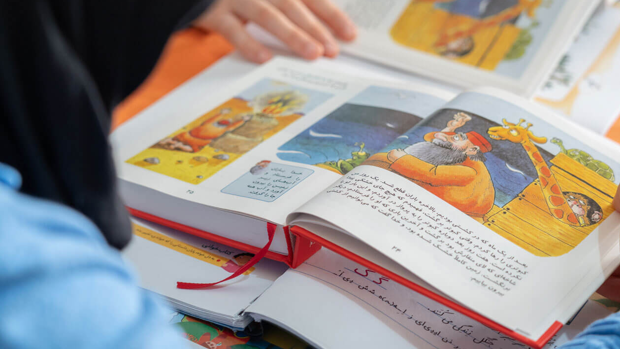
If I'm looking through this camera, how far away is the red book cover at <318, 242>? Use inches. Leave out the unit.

19.5

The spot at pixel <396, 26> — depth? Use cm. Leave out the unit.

74.7

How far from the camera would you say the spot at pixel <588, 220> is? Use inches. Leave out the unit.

20.1

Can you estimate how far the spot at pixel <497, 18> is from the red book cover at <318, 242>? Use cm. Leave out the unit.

29.8

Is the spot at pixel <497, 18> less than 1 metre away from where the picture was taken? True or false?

true

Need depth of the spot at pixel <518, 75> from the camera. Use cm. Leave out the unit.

67.9

